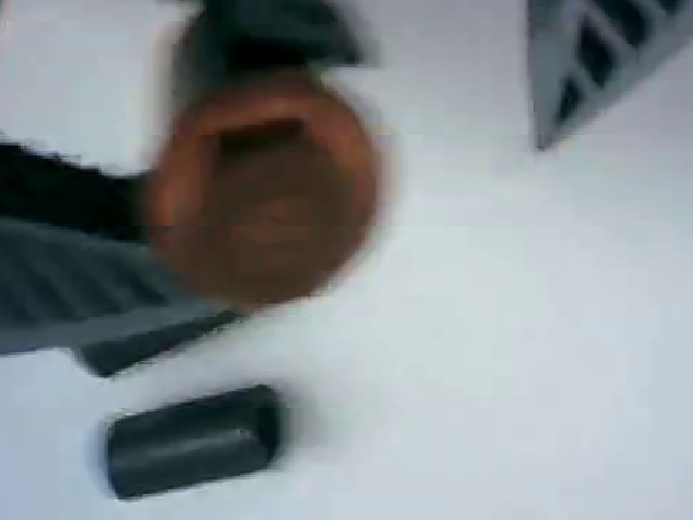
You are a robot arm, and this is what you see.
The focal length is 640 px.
Query: What's the z-distance of the spot at (83, 439) from the camera? Answer in centimetres.
Result: 20.5 cm.
Query: What's the z-distance of the spot at (574, 436) from the camera? Answer in centimetres.
Result: 25.5 cm.
Query: What's the z-distance of the spot at (286, 385) from the camera? Answer in centimetres.
Result: 23.2 cm.
Query: What's the z-distance of the spot at (480, 202) from the camera? Answer in centimetres.
Result: 29.1 cm.
Query: What's the z-distance of the spot at (602, 368) from the camera? Answer in centimetres.
Result: 27.2 cm.
Query: What's the z-distance of the spot at (501, 280) from the camera? Answer in centimetres.
Result: 27.6 cm.
